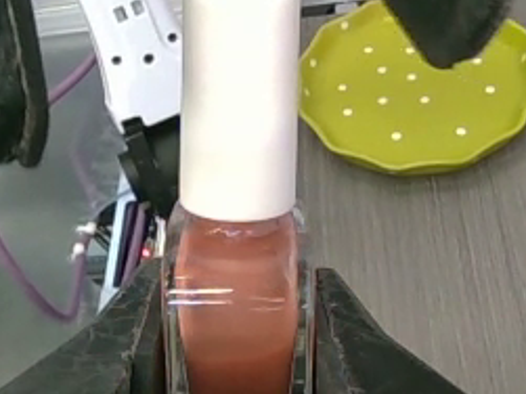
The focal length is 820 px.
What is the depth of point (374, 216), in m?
0.60
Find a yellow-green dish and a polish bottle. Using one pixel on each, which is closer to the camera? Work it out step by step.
Yellow-green dish: pixel (397, 116), depth: about 64.7 cm
Polish bottle: pixel (233, 267), depth: about 10.6 cm
Compare the depths: 10.6 < 64.7
Closer: polish bottle
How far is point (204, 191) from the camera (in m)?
0.11
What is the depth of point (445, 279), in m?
0.56
